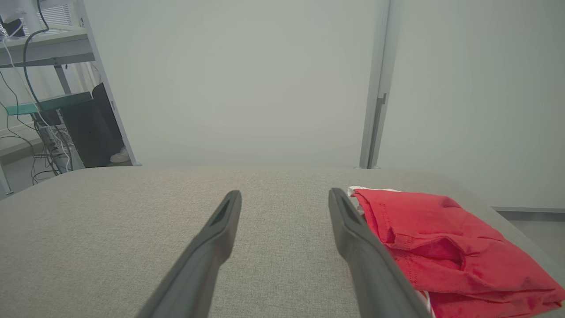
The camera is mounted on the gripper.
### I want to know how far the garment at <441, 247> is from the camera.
8.5 inches.

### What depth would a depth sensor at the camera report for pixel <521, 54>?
24.4 inches.

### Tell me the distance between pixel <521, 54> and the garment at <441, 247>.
32.8 inches.

